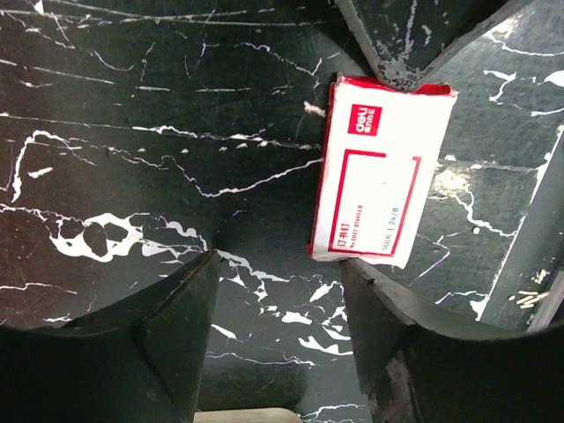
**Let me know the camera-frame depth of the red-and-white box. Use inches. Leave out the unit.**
4.8

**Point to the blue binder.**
Blue binder not visible

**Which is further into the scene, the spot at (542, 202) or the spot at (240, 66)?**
spot at (542, 202)

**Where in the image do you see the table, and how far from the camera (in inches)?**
(132, 159), 5.4 inches

